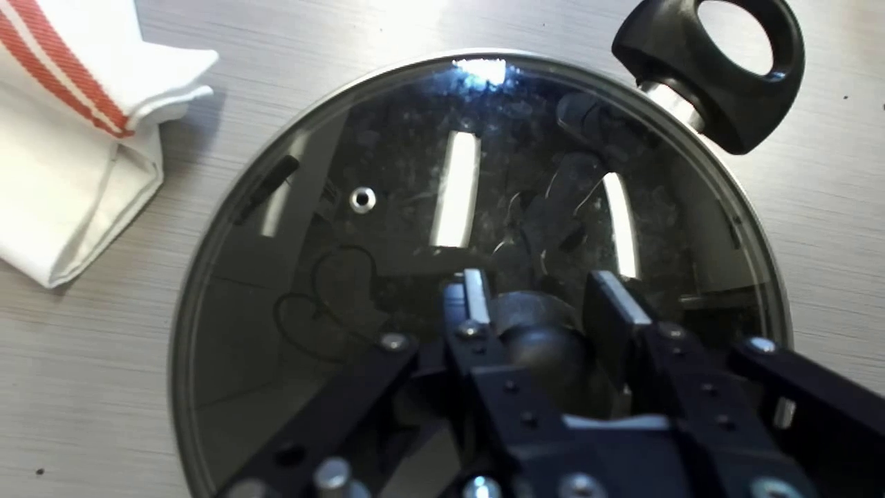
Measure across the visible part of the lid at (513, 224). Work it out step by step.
Real span ≈ 22.6 cm
Endpoints: (178, 314), (724, 169)
Apparent span = √((724 - 178)² + (314 - 169)²) = 565 px
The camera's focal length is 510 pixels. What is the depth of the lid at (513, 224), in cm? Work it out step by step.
Distance = focal length · real span / apparent span = 510 · 22.6 / 565 = 20.4 cm
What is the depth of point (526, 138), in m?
0.204
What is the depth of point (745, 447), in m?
0.081
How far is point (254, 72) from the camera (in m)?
0.295
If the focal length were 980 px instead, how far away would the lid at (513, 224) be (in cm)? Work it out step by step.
Distance = focal length · real span / apparent span = 980 · 22.6 / 565 = 39.2 cm
